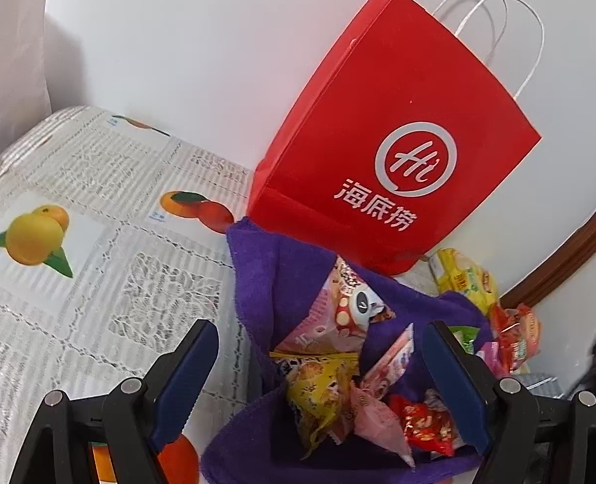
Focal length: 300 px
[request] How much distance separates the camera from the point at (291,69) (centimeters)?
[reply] It's 31.0 centimeters away.
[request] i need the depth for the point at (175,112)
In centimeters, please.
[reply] It's roughly 34.1 centimeters from the lens.
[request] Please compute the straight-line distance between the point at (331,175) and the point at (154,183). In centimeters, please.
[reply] Close to 18.4 centimeters.
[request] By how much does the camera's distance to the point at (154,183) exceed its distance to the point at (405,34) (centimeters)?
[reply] About 10.6 centimeters further away.
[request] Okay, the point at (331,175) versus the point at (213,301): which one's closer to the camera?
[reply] The point at (213,301), by the look of it.
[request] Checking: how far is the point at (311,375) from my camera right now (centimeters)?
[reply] Somewhere near 17.7 centimeters.
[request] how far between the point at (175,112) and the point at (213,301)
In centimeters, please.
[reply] About 25.5 centimeters, straight-line.
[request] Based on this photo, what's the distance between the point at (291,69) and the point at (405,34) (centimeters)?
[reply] It's about 15.9 centimeters.
